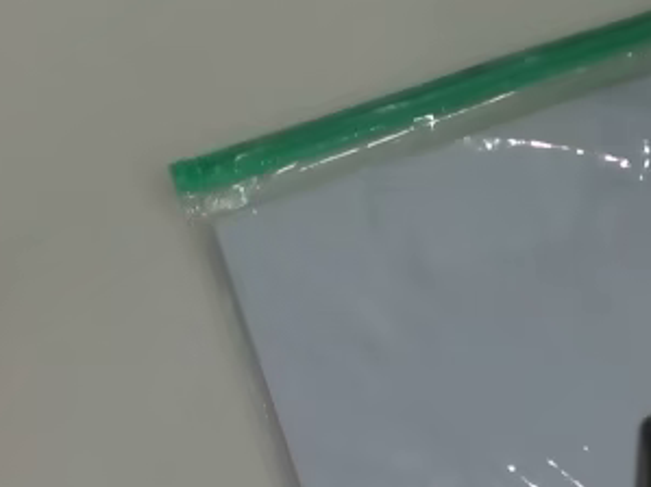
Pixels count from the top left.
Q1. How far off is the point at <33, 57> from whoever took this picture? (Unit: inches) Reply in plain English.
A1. Relative to the camera, the point at <33, 57> sits at a depth of 16.9 in.

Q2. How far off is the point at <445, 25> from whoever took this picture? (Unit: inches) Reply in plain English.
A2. Relative to the camera, the point at <445, 25> sits at a depth of 16.6 in.

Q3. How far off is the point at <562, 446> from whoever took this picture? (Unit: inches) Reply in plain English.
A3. Relative to the camera, the point at <562, 446> sits at a depth of 15.2 in.

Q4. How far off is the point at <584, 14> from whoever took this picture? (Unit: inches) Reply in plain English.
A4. Relative to the camera, the point at <584, 14> sits at a depth of 16.5 in.

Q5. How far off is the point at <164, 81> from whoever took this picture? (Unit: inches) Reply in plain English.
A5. Relative to the camera, the point at <164, 81> sits at a depth of 16.7 in.

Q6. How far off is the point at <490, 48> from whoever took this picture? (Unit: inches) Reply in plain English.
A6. Relative to the camera, the point at <490, 48> sits at a depth of 16.4 in.

